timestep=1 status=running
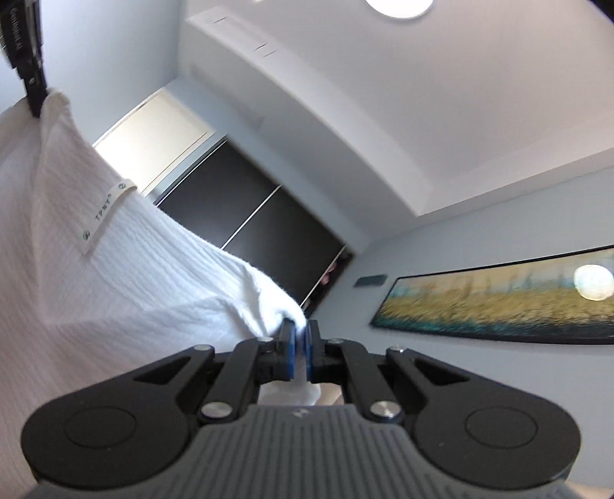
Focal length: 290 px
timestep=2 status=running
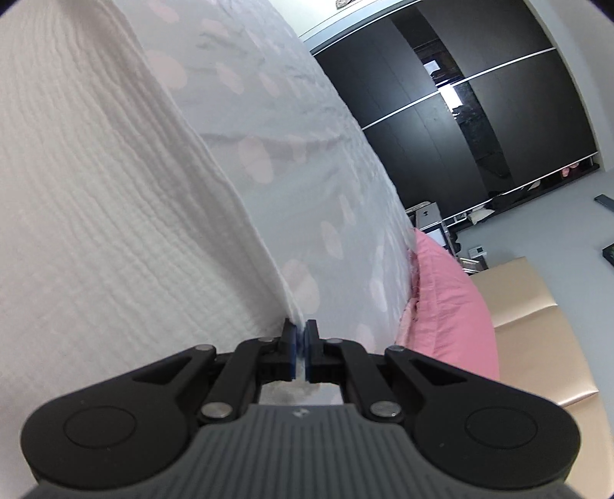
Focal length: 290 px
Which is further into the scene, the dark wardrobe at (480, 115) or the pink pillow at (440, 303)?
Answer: The dark wardrobe is the farther one.
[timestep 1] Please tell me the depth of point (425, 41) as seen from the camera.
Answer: 126 centimetres.
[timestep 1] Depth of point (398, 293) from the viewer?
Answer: About 183 centimetres.
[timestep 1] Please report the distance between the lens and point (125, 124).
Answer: Looks like 221 centimetres.
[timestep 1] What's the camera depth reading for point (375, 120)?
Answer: Its depth is about 205 centimetres.
